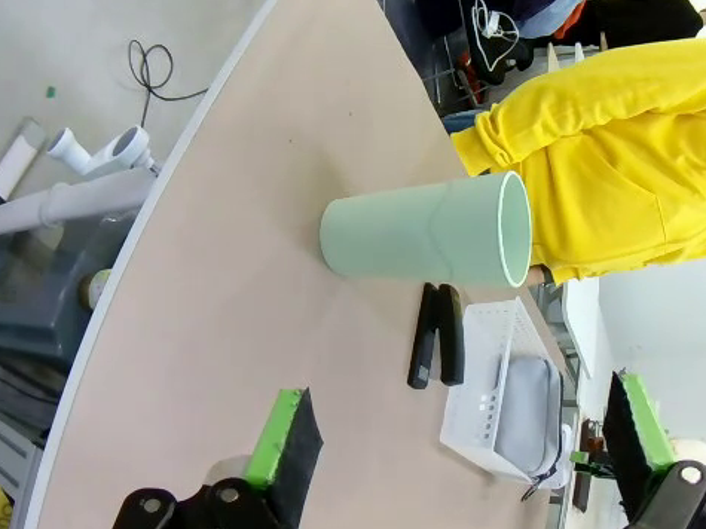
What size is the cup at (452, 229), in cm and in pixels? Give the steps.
Real size ≈ 17.6 cm
Edge pixels: (320, 229), (531, 229)
Size in the image = 531 − 320 = 211 px
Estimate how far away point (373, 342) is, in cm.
51.6
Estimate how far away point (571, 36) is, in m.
2.487
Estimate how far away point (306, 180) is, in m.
0.433
